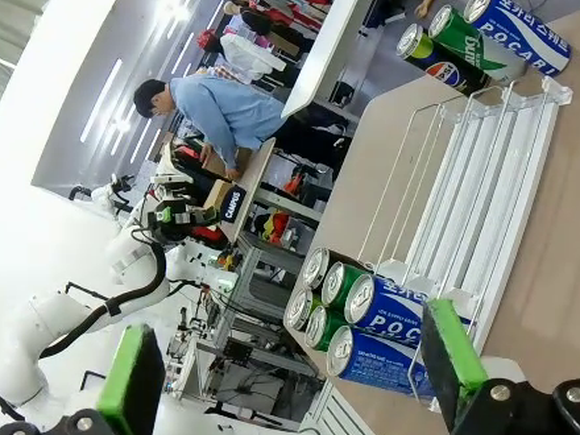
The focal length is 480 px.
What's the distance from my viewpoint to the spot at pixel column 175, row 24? Depth: 184 inches.
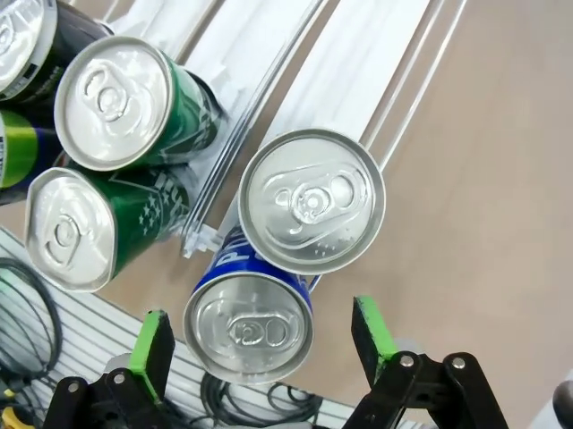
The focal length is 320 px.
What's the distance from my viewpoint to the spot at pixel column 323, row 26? Depth: 9 inches.
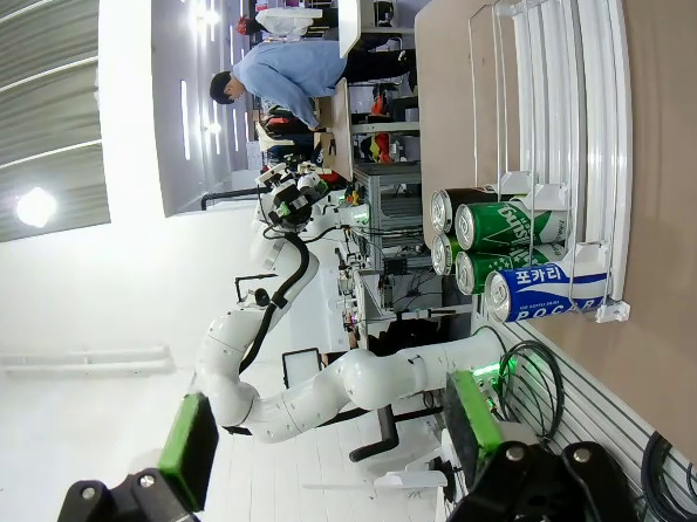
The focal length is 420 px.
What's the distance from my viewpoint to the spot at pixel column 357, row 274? Depth: 114 inches.
